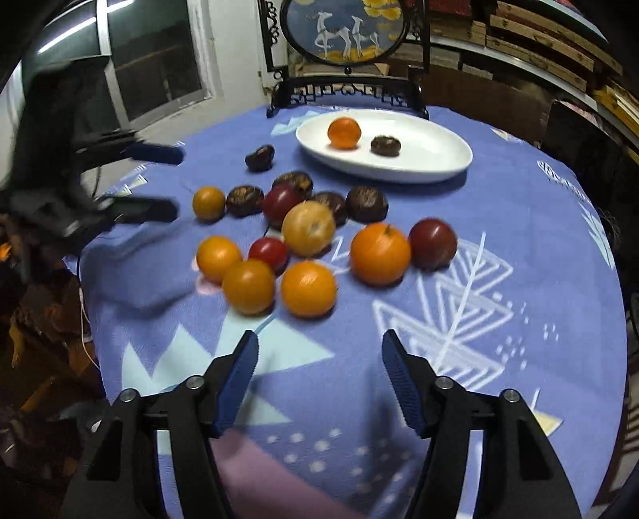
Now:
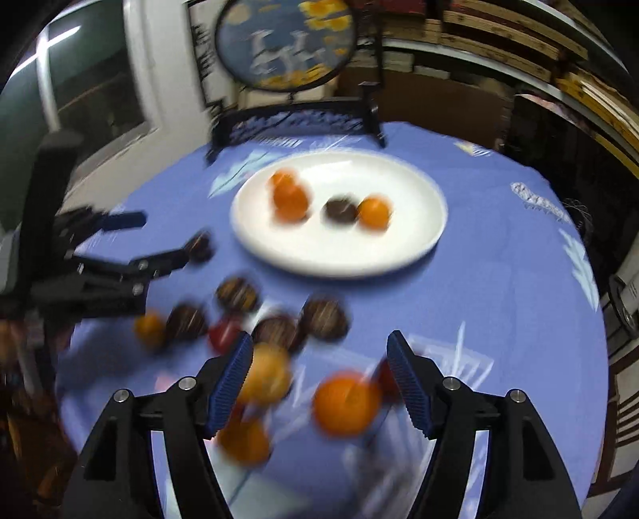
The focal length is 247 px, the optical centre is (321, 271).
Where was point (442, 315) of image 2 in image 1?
[467, 222]
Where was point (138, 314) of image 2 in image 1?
moved
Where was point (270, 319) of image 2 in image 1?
[320, 194]
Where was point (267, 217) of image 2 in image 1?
[322, 146]
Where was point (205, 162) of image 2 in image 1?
[266, 115]
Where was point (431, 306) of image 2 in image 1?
[457, 215]
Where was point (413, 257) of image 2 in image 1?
[444, 174]
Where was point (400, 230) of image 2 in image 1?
[434, 166]
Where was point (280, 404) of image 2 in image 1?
[318, 258]
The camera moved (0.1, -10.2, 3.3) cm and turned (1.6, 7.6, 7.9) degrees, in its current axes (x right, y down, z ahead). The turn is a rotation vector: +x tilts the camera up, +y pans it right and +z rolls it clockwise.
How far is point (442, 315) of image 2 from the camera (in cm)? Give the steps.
Match in image 1: (467, 222)
Lens distortion: too large to triangulate
Estimated depth ≈ 20.4 cm
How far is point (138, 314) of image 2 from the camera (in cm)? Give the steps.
Match in image 1: it moved, so can't triangulate
Estimated depth ≈ 11.8 cm
